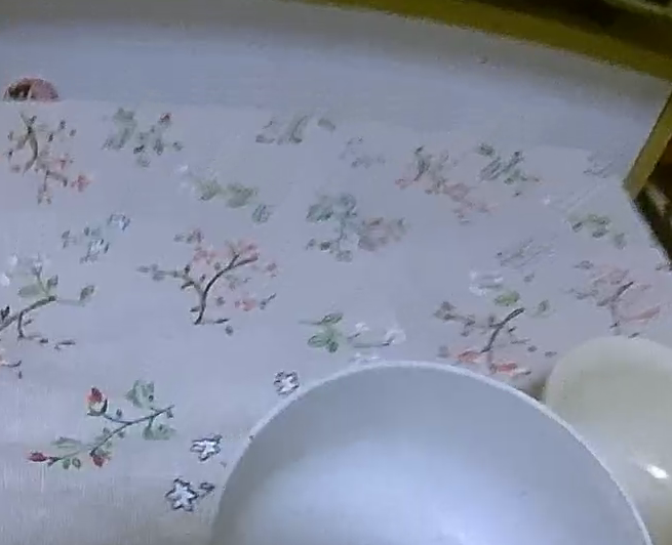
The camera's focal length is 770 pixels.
distance from camera to pixel (149, 8)?
Options: 35.8 cm | 55.3 cm | 85.3 cm
-> 35.8 cm
Determine whether pixel (632, 126) is positioned at a distance of less than 100 cm from the camera.
Options: No | Yes
-> Yes
Which is the more distant of pixel (339, 221) and pixel (133, 448)?
Options: pixel (339, 221) | pixel (133, 448)
-> pixel (339, 221)
Between pixel (313, 274) and pixel (289, 170), which is nearer the lens?
Options: pixel (313, 274) | pixel (289, 170)
-> pixel (313, 274)
Depth of pixel (453, 189) from the viewer?
Options: 39.1 cm | 25.7 cm | 16.9 cm | 11.1 cm
-> 39.1 cm
Straight-line distance, pixel (632, 126) to pixel (149, 8)?
Options: 31.5 cm | 53.7 cm | 155.4 cm | 91.3 cm
-> 31.5 cm
